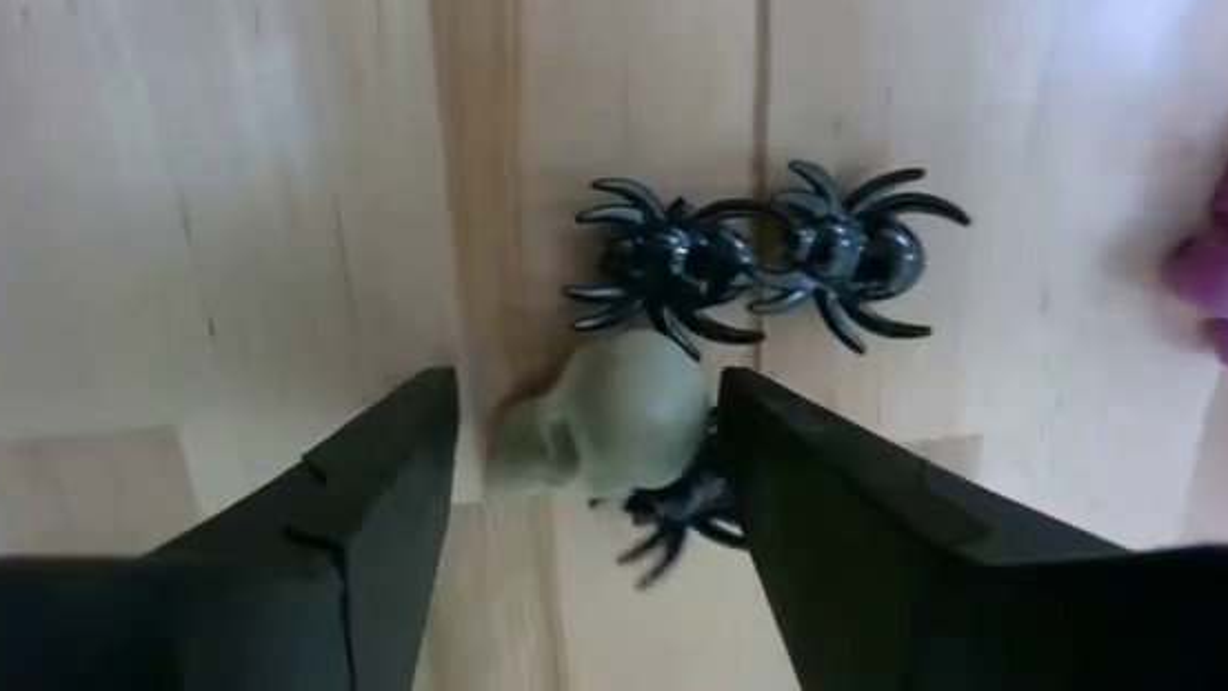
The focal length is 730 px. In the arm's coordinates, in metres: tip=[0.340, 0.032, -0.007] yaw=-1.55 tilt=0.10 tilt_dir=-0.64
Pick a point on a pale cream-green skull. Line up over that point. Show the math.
Pale cream-green skull: at (620, 425)
Spot straight below the gripper: (606, 410)
Error right in the image ~ 0.000 m
Error up in the image ~ 0.004 m
Image right, in the arm's axes = (cos(yaw), sin(yaw)) = (cos(-1.55), sin(-1.55)) = (0.021, -1.000)
Image up, in the arm's axes = (-sin(yaw), cos(yaw)) = (1.000, 0.021)
Move = error right * image right + error up * image up = 0.000 * (0.021, -1.000) + 0.004 * (1.000, 0.021) = (0.004, 0.000) m
Goal = tip + move = (0.340, 0.032) + (0.004, 0.000) = (0.344, 0.032) m
Length of the move = sqrt(0.004**2 + 0.000**2) = 0.004 m
Lined up already (within 0.02 m)? 0.004 < 0.02, so yes
